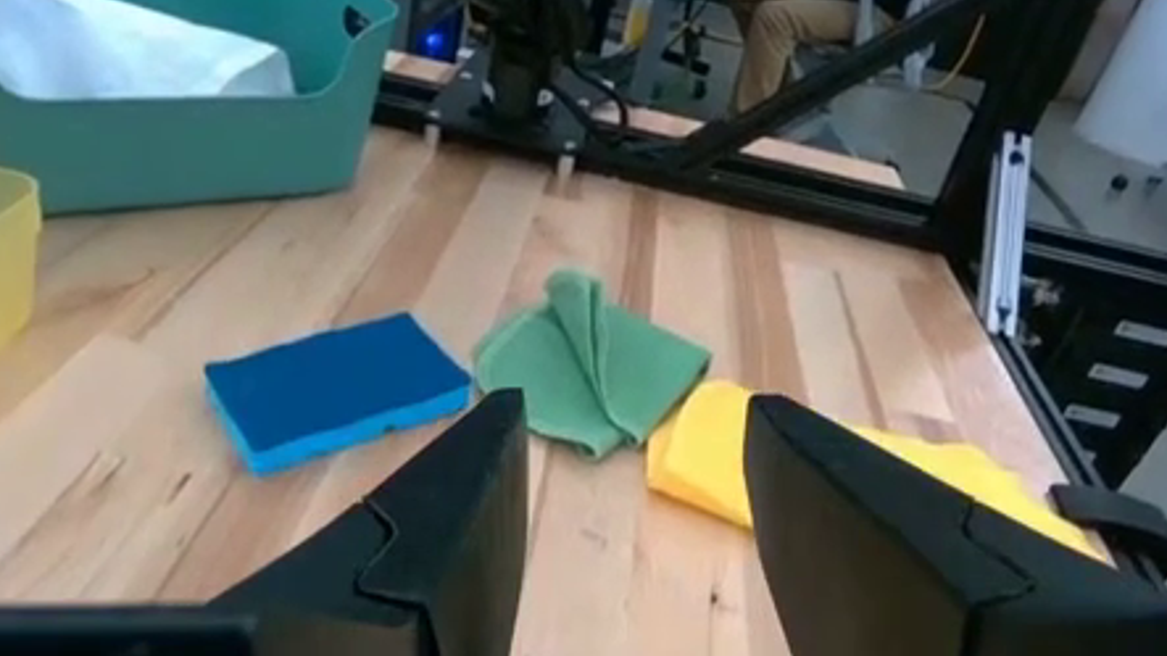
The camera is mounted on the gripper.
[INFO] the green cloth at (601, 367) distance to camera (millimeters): 448
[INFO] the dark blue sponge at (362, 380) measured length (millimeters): 112
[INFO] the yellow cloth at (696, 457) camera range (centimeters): 41.5
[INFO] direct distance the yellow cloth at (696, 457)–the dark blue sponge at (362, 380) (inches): 6.5
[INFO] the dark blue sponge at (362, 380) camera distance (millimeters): 408
